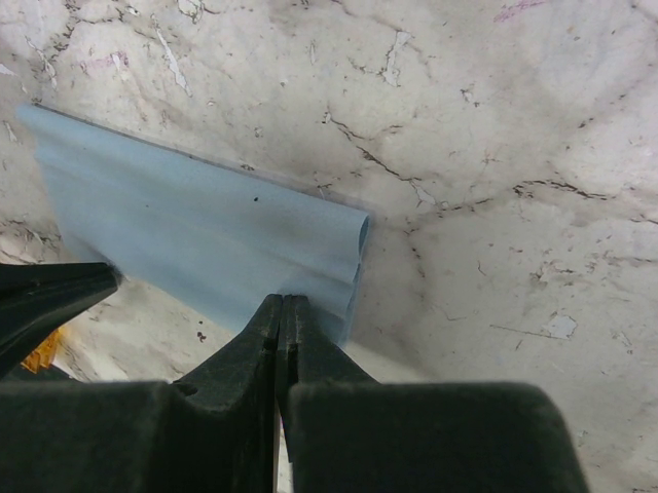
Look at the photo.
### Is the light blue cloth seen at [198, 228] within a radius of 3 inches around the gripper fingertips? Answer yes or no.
yes

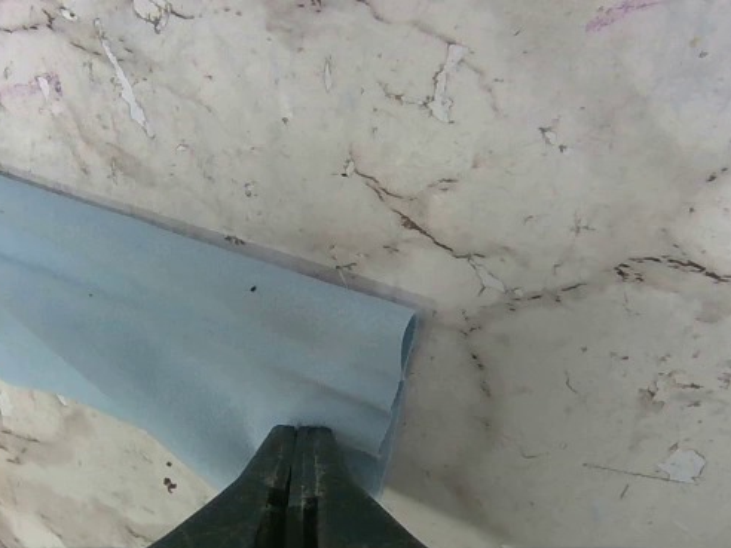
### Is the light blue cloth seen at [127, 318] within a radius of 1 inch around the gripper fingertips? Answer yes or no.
no

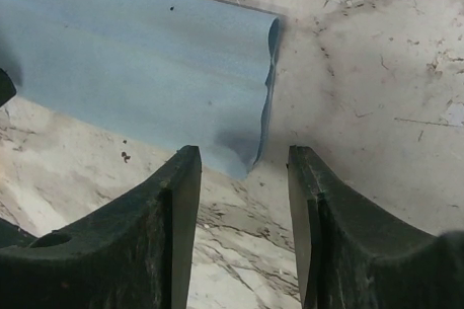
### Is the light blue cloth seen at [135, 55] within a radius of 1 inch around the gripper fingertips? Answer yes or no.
no

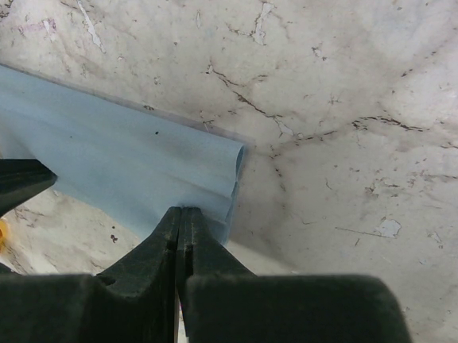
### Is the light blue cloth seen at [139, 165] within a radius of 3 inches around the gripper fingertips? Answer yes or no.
yes

